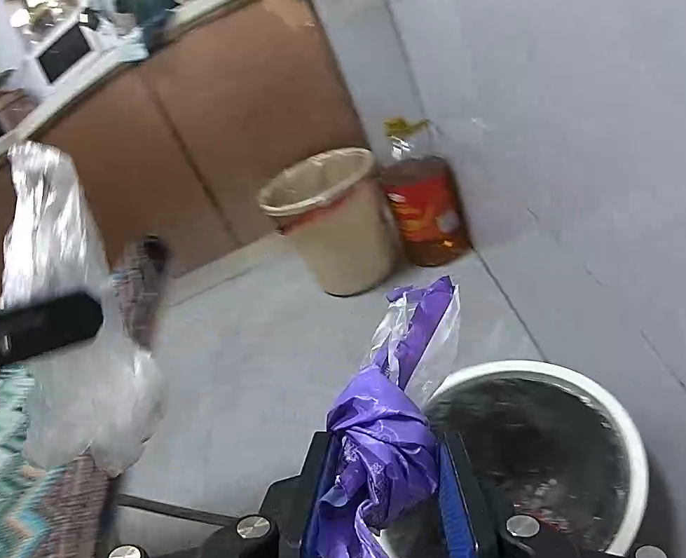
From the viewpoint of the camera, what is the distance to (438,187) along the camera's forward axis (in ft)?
2.93

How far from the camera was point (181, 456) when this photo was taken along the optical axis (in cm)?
82.4

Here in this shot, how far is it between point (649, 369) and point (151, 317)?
1.442 ft

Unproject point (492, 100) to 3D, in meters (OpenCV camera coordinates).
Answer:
(0.182, -0.233, 0.495)

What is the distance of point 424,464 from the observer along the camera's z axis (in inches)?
4.12

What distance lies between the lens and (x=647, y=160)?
234 mm

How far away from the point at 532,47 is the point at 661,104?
168mm

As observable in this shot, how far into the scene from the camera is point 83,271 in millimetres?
138

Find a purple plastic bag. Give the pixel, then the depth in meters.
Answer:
(386, 444), 0.106 meters

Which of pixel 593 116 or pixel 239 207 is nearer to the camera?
pixel 593 116

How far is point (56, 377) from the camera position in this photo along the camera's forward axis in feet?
0.36

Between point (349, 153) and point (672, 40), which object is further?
point (349, 153)

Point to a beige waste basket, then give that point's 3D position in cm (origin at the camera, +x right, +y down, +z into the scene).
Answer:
(333, 221), at (-2.1, -12.0, 88.9)

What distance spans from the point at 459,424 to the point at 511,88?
368mm

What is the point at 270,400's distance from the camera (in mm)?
852

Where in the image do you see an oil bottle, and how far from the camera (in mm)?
(428, 205), 910 mm

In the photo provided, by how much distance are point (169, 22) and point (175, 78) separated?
158 mm

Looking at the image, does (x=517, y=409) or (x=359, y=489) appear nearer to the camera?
(x=359, y=489)

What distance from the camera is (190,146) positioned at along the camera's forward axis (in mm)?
1092

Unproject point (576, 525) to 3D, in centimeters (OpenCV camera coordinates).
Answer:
(24.9, 26.0, 35.9)
